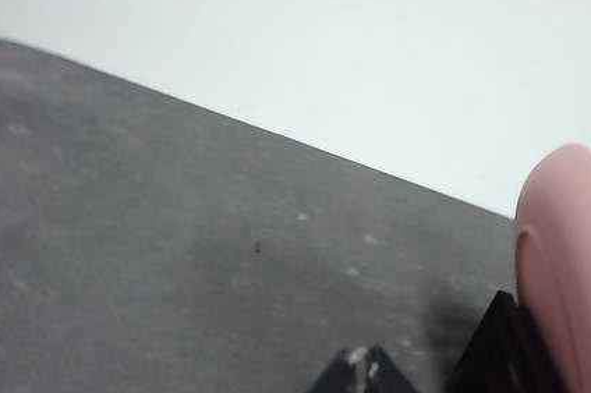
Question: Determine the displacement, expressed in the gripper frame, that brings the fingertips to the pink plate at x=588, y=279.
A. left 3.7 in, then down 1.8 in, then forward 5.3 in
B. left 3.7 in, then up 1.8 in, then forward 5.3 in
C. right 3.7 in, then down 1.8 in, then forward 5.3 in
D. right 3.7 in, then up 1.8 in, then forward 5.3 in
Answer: C.

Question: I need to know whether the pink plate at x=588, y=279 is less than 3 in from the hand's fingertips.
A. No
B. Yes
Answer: A.

